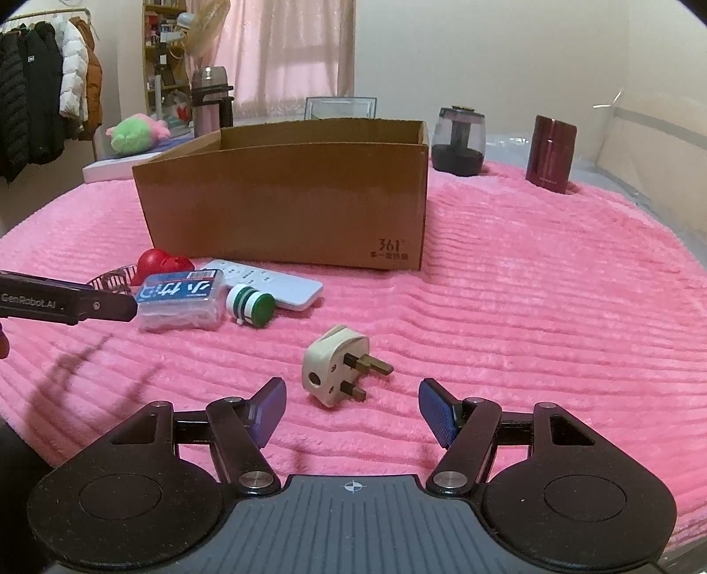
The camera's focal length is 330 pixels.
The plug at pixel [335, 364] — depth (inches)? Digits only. 8
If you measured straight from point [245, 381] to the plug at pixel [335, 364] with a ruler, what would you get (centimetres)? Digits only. 7
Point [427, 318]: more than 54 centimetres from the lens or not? No.
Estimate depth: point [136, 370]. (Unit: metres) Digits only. 0.23
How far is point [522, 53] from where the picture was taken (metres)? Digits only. 1.01
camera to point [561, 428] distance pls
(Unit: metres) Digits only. 0.07
